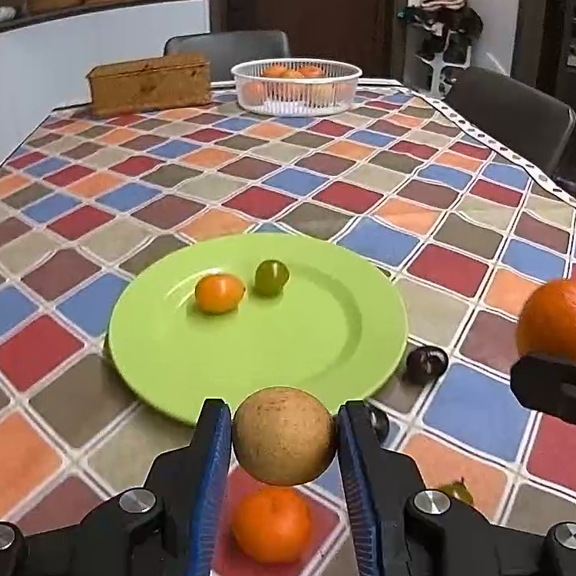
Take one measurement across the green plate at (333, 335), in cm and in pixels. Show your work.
Physical size ~ 21.3 cm
Edges: (108, 337), (405, 314)
Size in the image = sqrt((405 - 108)**2 + (337 - 314)**2) = 298 px
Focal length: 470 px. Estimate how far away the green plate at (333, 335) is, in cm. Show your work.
Distance = focal length * physical size / size in the image = 470 * 21.3 / 298 = 33.6 cm
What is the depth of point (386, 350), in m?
0.31
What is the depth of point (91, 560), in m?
0.06
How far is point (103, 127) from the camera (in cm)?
80.9
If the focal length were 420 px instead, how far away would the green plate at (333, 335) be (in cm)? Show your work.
Distance = focal length * physical size / size in the image = 420 * 21.3 / 298 = 30.0 cm
